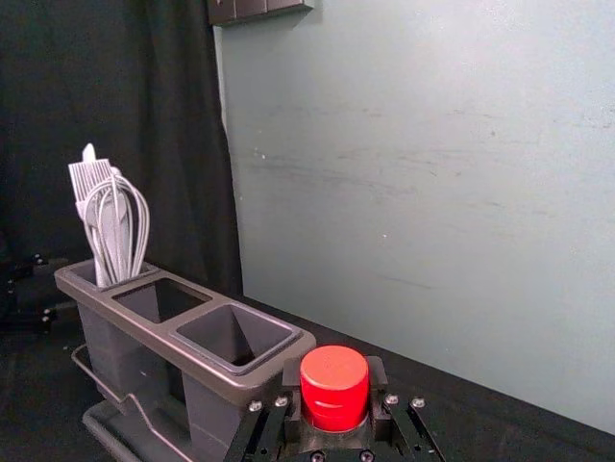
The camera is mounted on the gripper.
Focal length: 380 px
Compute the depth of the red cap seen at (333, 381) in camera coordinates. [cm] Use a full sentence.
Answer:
The camera is separated from the red cap seen at (333, 381) by 13.7 cm.
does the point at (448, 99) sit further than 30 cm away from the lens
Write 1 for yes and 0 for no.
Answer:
1
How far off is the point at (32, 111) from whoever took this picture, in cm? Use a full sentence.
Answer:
The point at (32, 111) sits 72.1 cm from the camera.
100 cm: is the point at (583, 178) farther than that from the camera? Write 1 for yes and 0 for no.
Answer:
0
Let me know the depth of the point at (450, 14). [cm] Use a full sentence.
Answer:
The point at (450, 14) appears at a camera distance of 59.2 cm.
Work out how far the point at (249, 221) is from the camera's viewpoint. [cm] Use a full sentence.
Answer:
The camera is separated from the point at (249, 221) by 99.2 cm.
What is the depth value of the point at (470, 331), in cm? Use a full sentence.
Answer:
The camera sees the point at (470, 331) at a depth of 71.3 cm.
